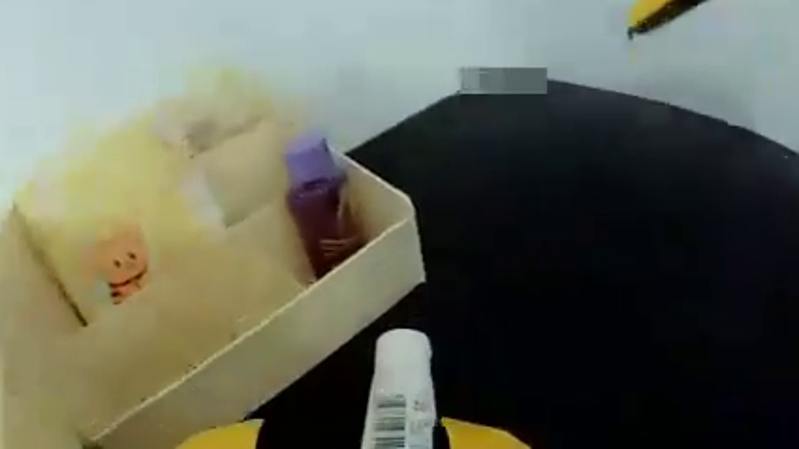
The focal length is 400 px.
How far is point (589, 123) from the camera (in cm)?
35.2
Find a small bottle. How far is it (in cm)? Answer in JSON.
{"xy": [318, 198], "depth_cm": 21.4}
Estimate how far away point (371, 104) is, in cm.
43.2
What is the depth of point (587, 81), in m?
0.425
